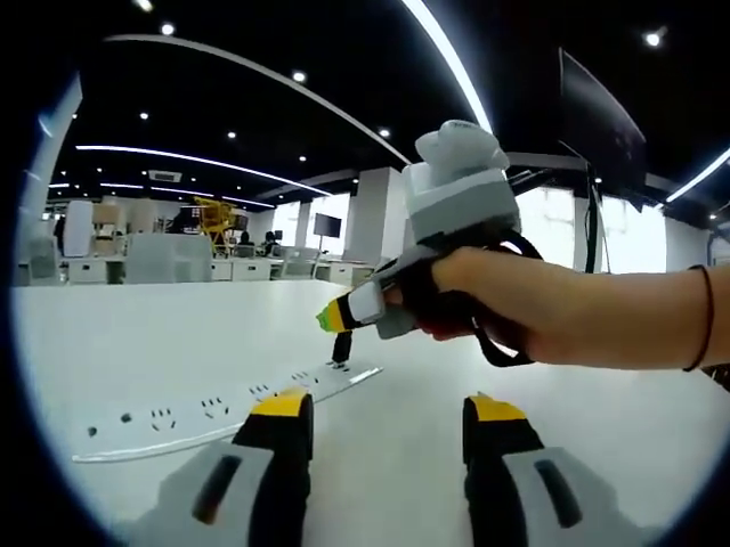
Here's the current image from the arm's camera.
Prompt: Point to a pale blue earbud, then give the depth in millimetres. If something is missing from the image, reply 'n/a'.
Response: n/a

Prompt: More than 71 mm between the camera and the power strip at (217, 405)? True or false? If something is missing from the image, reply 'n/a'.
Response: True

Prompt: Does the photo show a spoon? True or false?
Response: False

